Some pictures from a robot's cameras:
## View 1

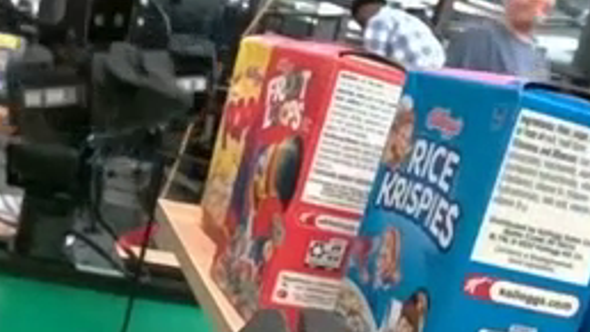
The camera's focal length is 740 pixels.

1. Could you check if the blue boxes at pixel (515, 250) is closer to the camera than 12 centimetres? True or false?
False
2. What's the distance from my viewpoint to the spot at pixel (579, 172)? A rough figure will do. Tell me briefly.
20 centimetres from the camera.
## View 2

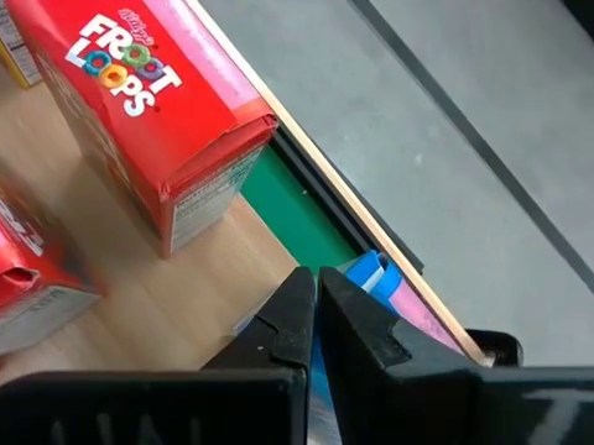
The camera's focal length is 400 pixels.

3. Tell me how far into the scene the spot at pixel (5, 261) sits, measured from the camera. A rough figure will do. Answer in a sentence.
The camera is 9 centimetres from the spot at pixel (5, 261).
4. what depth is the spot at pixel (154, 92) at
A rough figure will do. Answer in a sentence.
I'd say 11 centimetres.
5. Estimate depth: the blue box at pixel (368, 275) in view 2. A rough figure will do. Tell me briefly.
Looks like 11 centimetres.
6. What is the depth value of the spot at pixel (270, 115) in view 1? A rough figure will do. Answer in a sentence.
The camera is 35 centimetres from the spot at pixel (270, 115) in view 1.
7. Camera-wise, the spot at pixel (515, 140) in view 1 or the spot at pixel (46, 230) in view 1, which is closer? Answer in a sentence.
The spot at pixel (515, 140) in view 1 sits closer.
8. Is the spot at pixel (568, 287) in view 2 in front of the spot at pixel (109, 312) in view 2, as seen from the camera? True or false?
False
